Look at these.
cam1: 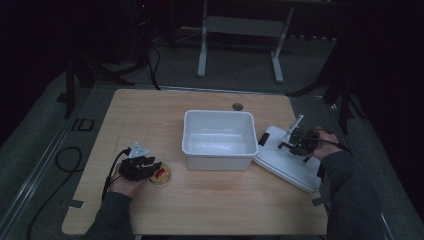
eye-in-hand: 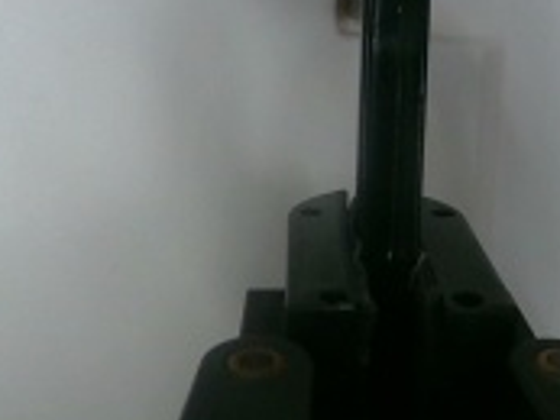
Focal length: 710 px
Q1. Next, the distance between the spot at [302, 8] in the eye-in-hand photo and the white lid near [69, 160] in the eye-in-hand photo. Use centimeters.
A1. About 6.6 centimeters.

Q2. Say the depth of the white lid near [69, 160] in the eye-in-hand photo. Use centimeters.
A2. About 16.5 centimeters.

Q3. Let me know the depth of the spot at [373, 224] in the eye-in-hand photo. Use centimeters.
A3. About 8.8 centimeters.

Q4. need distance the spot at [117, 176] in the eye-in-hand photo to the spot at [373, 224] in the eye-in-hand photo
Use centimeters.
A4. About 9.5 centimeters.

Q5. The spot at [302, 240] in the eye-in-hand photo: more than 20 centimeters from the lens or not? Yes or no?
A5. No.

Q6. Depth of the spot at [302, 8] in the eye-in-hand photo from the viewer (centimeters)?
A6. About 17.0 centimeters.

